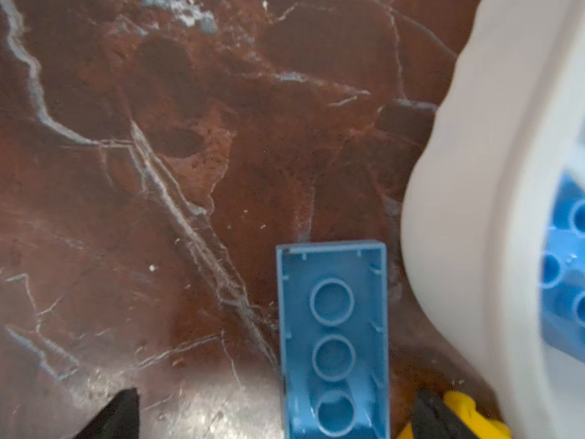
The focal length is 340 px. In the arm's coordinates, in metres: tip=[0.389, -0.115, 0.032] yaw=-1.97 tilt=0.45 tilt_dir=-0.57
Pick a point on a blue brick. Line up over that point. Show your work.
Blue brick: at (335, 360)
Where the gripper would land: (269, 374)
Error right in the image ≈ 0.019 m
Error up in the image ≈ 0.009 m
Image right, in the arm's axes = (cos(yaw), sin(yaw)) = (cos(-1.97), sin(-1.97)) = (-0.389, -0.921)
Image up, in the arm's axes = (-sin(yaw), cos(yaw)) = (0.921, -0.389)
Move = error right × image right + error up × image up = 0.019 × (-0.389, -0.921) + 0.009 × (0.921, -0.389) = (0.001, -0.021) m
Goal = tip + move = (0.389, -0.115) + (0.001, -0.021) = (0.390, -0.136) m
Distance to move = √(0.001² + (-0.021)²) = 0.021 m
Lined up before the move (within 0.02 m)? 0.021 ≥ 0.02, so no
